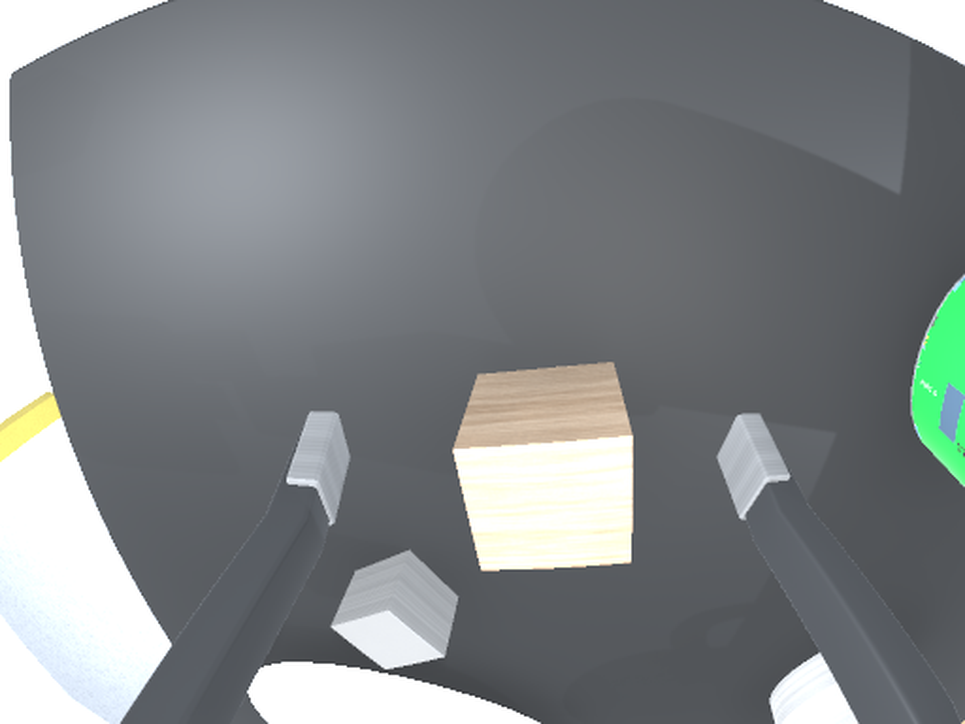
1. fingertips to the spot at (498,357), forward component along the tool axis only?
~3 centimetres
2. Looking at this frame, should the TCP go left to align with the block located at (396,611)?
yes
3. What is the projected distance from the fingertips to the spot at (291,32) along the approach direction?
~6 centimetres
